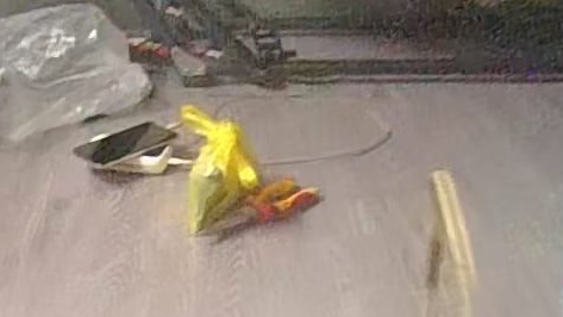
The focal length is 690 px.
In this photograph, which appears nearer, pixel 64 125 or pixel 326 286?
pixel 326 286

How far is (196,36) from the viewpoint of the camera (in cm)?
155.6

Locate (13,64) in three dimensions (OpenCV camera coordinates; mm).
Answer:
(-475, -167, 1171)

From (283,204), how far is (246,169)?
0.089 meters

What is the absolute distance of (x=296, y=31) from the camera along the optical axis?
1575 mm

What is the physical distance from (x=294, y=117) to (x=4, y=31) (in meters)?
0.593

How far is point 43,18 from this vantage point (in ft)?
4.310

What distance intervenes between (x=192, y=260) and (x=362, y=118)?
60.2 cm

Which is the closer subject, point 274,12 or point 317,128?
point 317,128

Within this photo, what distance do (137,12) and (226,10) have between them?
22.2 centimetres

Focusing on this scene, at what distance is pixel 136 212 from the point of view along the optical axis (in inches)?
37.64

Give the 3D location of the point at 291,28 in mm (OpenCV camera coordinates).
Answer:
(18, -291, 1566)

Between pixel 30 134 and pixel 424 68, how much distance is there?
844 millimetres

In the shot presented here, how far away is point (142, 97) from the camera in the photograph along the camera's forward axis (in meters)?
1.301

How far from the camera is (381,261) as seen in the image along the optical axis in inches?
32.28

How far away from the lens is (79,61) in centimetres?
124.1

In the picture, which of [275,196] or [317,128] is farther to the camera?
[317,128]

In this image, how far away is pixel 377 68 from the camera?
4.776 ft

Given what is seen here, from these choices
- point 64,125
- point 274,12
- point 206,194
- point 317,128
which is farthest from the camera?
point 274,12

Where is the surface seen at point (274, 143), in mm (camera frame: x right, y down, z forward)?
(-17, -29, 1364)

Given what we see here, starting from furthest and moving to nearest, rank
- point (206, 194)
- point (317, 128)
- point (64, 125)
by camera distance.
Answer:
point (317, 128) → point (64, 125) → point (206, 194)

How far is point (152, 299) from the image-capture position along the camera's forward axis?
79.5cm

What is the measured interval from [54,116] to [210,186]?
412 millimetres
